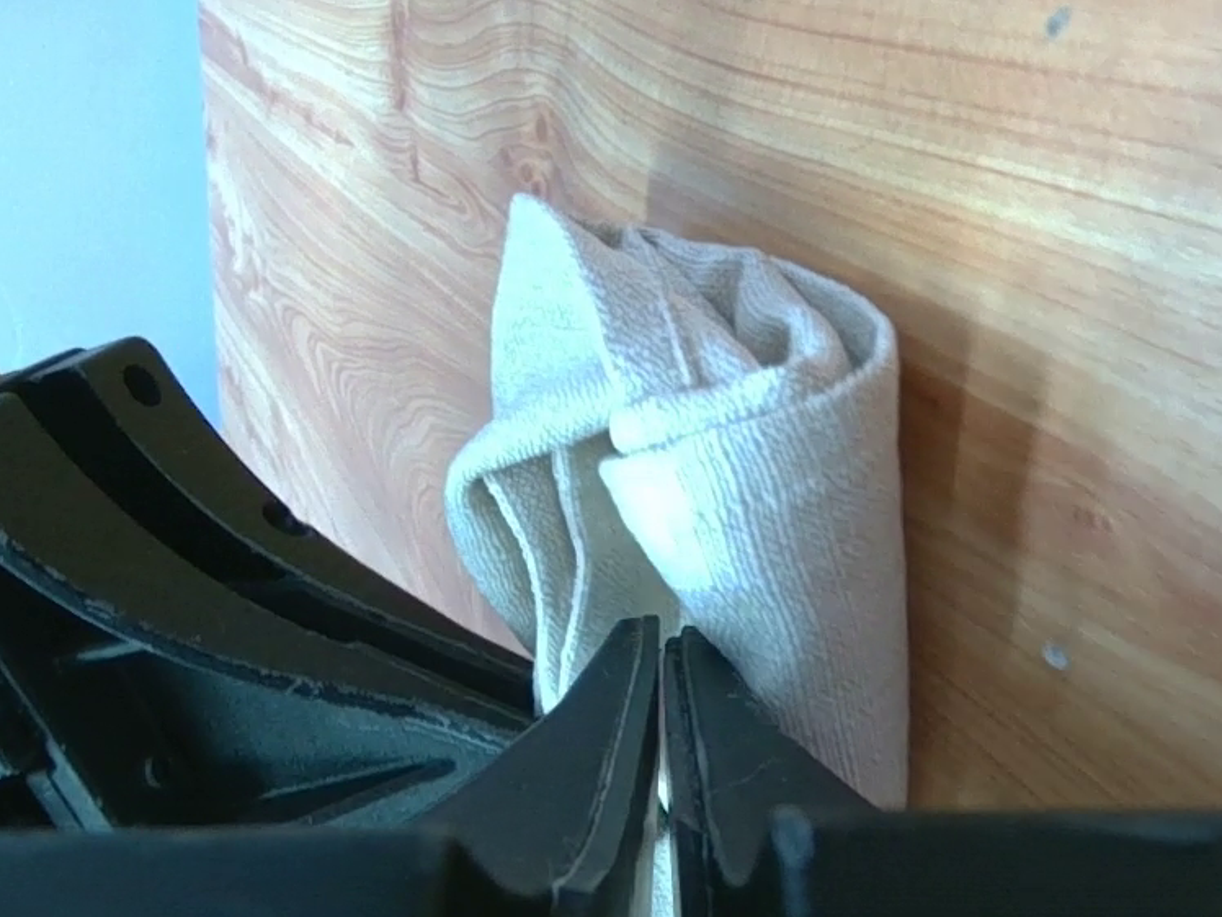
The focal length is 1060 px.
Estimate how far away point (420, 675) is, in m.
0.17
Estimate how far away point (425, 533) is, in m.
0.30
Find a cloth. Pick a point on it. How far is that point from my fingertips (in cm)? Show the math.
Where the fingertips would meet: pixel (661, 644), depth ≈ 14.9 cm
Cloth: pixel (675, 496), depth ≈ 12.1 cm
Forward = object depth − fingertip depth = 12.1 − 14.9 = -2.8 cm
Right of the fingertips ≈ 0.2 cm
Down from the fingertips ≈ -2.0 cm
Straight-line distance = √(forward² + right² + down²) = √((-2.8)² + 0.2² + (-2.0)²) = 3.4 cm
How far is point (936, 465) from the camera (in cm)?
12.6
